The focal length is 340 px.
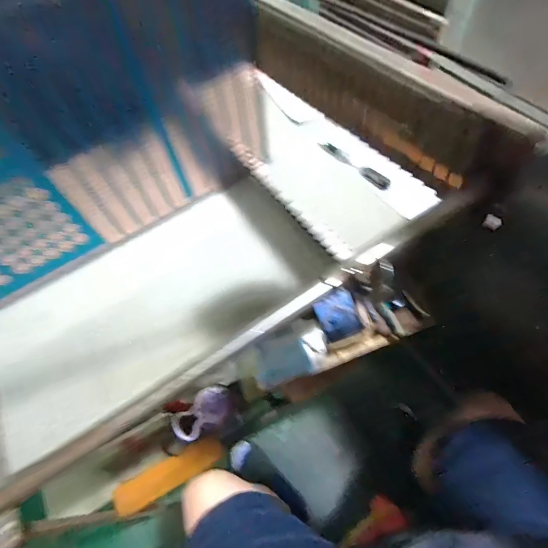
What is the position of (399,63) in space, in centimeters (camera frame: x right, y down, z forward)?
(9.5, -15.9, 25.3)

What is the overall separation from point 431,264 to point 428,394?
0.335 m

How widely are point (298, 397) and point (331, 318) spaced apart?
51.0 centimetres

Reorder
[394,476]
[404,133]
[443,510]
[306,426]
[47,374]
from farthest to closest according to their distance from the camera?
[306,426], [394,476], [443,510], [47,374], [404,133]

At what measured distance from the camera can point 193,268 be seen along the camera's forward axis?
1.596 ft

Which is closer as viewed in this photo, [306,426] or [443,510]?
[443,510]

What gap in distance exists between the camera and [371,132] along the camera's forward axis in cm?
30.4

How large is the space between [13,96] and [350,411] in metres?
0.965

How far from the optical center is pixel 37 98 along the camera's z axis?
326 millimetres

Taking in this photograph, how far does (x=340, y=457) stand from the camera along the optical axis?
949mm

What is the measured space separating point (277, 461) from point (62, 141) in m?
0.947

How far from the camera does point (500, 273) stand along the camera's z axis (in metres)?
0.606

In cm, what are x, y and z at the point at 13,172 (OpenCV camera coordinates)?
(-26.4, -10.3, 34.1)

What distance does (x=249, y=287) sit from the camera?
0.426 meters

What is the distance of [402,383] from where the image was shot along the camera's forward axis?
0.864 meters

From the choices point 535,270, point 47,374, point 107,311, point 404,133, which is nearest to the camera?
point 404,133

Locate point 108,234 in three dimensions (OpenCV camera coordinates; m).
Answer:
(-0.225, -0.053, 0.457)

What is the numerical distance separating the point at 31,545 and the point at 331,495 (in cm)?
79.5

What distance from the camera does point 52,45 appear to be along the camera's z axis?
0.317m

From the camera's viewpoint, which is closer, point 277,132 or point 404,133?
point 404,133

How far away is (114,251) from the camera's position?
0.483 meters

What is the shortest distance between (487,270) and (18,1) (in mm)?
740

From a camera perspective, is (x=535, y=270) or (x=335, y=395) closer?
(x=535, y=270)
